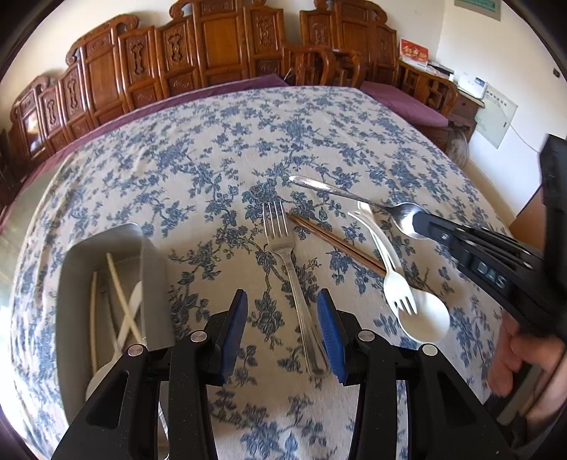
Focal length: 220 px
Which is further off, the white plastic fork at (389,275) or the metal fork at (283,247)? the metal fork
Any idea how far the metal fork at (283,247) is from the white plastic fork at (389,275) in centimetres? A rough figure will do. 11 centimeters
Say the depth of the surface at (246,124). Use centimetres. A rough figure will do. 38 centimeters
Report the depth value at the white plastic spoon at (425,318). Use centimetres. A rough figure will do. 17 centimeters
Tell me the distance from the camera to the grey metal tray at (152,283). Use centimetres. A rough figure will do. 16 centimeters
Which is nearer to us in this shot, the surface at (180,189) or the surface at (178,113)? the surface at (180,189)
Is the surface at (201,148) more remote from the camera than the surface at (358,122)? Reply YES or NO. NO
